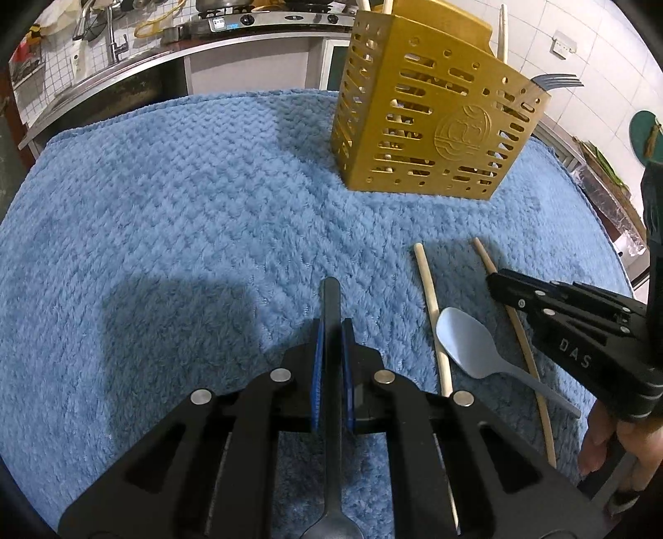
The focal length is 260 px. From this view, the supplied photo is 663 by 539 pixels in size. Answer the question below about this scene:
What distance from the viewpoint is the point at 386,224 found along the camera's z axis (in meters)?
0.170

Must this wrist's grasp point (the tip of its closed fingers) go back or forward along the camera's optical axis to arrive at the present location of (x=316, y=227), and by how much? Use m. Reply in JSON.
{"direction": "forward", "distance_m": 0.029}

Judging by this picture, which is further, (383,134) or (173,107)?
(173,107)

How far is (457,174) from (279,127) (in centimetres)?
16.7

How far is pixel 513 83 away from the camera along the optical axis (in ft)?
0.350

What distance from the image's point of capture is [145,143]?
0.187 metres

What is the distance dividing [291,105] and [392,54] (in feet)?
0.602

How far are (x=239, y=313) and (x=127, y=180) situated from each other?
0.165 meters

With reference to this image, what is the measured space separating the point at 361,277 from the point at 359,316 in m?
0.024

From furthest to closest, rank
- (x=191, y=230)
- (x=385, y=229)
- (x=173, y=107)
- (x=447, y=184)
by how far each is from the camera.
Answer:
1. (x=173, y=107)
2. (x=447, y=184)
3. (x=385, y=229)
4. (x=191, y=230)

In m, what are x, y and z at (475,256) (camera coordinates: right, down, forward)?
(0.108, -0.006, 0.170)

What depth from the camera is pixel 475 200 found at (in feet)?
0.688

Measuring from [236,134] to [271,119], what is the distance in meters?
0.044

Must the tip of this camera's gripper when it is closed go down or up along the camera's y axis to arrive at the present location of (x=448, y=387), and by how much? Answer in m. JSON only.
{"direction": "down", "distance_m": 0.030}

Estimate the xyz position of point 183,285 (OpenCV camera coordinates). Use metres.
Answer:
(-0.082, 0.012, 0.125)

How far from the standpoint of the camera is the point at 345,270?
0.479ft

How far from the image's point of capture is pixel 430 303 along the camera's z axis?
13.9 cm

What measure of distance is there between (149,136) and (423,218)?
28.0 centimetres

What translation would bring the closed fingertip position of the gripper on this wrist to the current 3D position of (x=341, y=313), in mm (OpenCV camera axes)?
(5, -9, 1)

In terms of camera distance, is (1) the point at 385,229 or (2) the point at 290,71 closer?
(1) the point at 385,229

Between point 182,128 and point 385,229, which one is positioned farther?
point 182,128

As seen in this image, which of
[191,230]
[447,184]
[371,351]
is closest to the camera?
[371,351]

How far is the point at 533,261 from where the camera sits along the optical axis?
18.4cm

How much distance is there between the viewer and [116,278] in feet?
0.387

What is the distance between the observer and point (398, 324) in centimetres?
13.3

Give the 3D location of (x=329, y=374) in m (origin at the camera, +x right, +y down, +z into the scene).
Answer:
(-0.001, 0.051, 0.112)

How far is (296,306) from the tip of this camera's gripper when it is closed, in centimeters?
2.2
